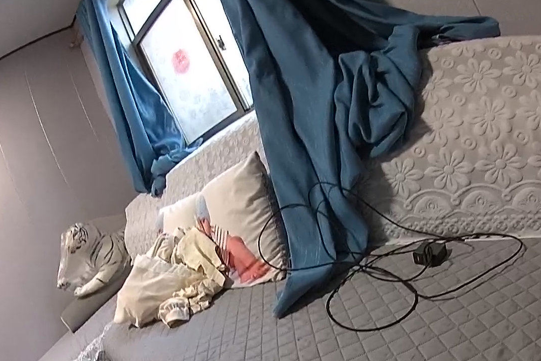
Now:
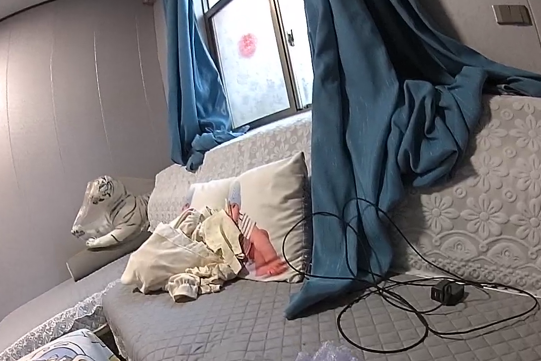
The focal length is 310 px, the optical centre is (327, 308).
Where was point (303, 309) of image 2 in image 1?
[291, 305]
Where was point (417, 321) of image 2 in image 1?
[405, 290]
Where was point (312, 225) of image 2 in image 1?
[282, 220]
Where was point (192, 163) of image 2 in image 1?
[156, 188]
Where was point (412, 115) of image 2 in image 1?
[353, 87]
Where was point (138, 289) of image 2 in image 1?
[133, 325]
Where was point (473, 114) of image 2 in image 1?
[413, 71]
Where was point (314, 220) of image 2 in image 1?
[283, 214]
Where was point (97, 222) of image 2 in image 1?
[80, 270]
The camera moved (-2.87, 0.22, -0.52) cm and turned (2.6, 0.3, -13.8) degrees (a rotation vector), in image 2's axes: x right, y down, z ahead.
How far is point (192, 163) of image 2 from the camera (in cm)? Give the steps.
Same point in image 1: (156, 188)
Lens distortion: too large to triangulate
Depth ≈ 148.7 cm
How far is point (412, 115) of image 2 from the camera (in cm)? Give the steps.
Same point in image 1: (353, 87)
Lens distortion: too large to triangulate
Depth ≈ 63.2 cm
